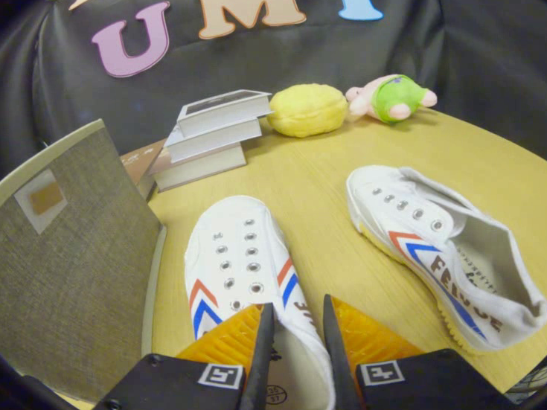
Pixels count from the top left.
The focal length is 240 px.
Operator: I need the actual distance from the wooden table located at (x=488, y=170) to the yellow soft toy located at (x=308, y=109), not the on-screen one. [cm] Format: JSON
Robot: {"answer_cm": 34.6}
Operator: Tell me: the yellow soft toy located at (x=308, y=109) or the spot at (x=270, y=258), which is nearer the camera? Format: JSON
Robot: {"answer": "spot at (x=270, y=258)"}
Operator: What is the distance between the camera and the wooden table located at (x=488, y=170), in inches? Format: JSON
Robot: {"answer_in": 10.6}
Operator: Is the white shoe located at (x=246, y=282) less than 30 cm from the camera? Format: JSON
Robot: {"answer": true}
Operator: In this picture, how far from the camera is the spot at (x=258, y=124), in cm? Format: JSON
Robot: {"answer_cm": 41.0}
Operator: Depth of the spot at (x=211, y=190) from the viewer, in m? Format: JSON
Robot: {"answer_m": 0.374}
